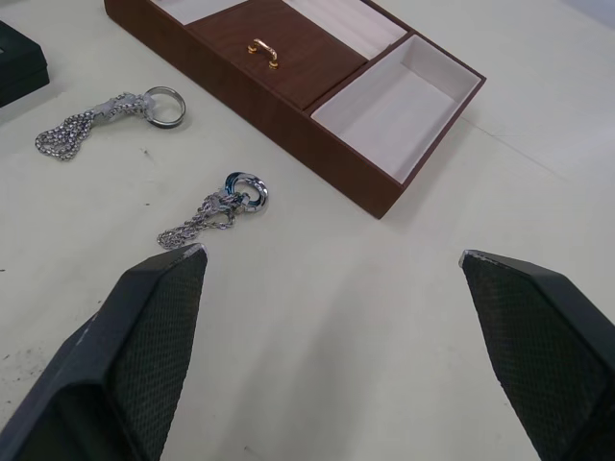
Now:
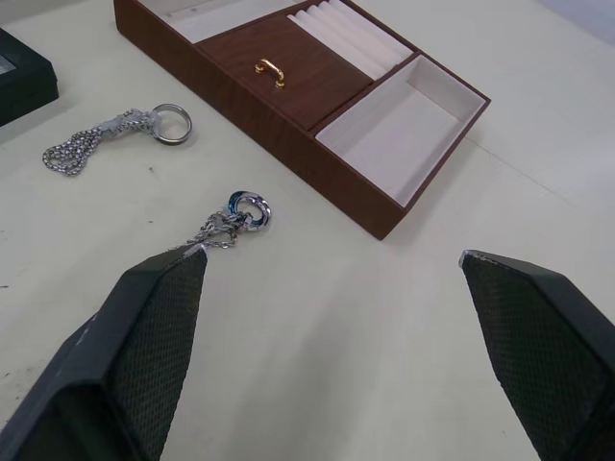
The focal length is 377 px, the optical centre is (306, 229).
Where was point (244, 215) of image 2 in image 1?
[241, 196]
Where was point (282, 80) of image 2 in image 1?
[275, 60]
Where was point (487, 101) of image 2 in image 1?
[482, 79]
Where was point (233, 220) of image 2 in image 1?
[231, 201]
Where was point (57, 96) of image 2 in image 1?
[47, 81]
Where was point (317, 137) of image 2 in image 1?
[312, 116]
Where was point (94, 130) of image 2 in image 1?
[87, 113]
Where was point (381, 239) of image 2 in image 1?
[378, 218]
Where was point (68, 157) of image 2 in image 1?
[61, 141]
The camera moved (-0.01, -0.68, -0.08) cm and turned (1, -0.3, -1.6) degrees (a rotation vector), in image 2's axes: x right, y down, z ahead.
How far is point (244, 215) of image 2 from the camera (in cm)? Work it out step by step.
In image 1: (241, 196)
Lens distortion: small
Corrected for the turn = (241, 196) rotated by (-1, 0.3, 1.6) degrees = (244, 201)
Shift in y = 201 - 215 = -14 px
Pixels from centre = 201 - 229 = -28 px
Depth = (focal length × move down - pixels from centre × move ahead) / shift = (377 × (-0.68) - (-28) × (-0.08)) / (-14) = (-256.36 - 2.24) / (-14) = -258.6 / (-14) = 18.5 cm
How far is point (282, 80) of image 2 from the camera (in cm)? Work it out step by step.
In image 1: (275, 60)
Lens distortion: small
Corrected for the turn = (275, 60) rotated by (-1, 0.3, 1.6) degrees = (282, 67)
Shift in y = 67 - 80 = -13 px
Pixels from centre = 67 - 229 = -162 px
Depth = (focal length × move down - pixels from centre × move ahead) / shift = (377 × (-0.68) - (-162) × (-0.08)) / (-13) = (-256.36 - 12.96) / (-13) = -269.32 / (-13) = 20.7 cm
